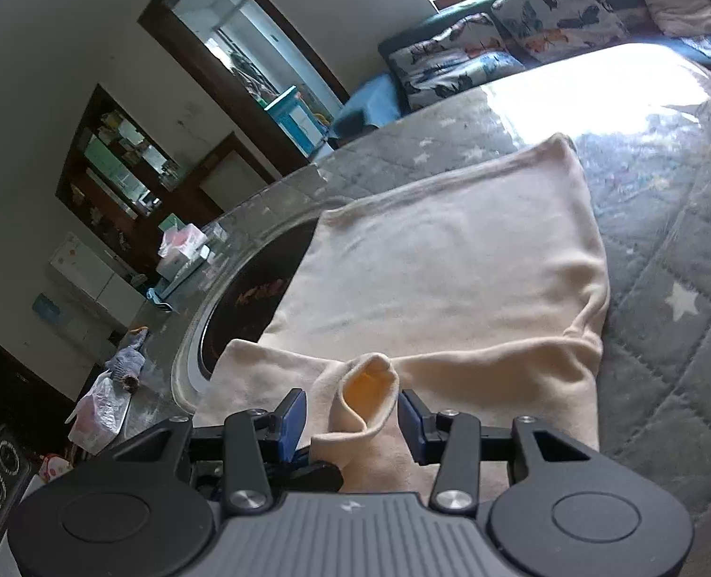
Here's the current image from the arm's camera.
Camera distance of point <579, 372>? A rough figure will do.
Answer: ~12 centimeters
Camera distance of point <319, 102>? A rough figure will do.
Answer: ~393 centimeters
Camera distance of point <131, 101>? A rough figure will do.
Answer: ~226 centimeters
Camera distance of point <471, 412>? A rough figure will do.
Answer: ~15 centimeters
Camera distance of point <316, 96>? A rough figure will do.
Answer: ~391 centimeters
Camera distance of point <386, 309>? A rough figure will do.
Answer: ~25 centimeters
